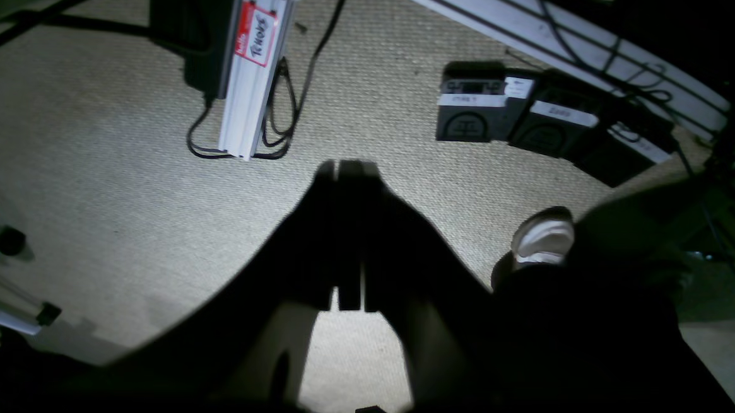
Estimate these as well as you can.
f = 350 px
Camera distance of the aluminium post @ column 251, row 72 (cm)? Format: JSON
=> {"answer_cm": 52.9}
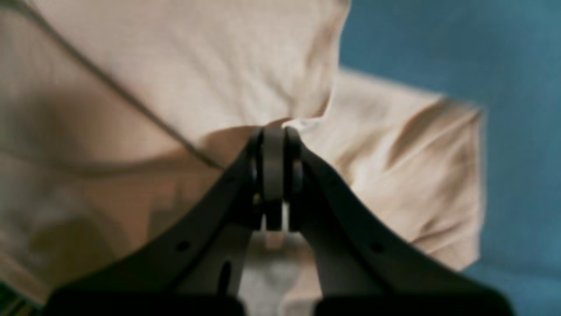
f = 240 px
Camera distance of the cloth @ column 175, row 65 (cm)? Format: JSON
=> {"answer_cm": 12.1}
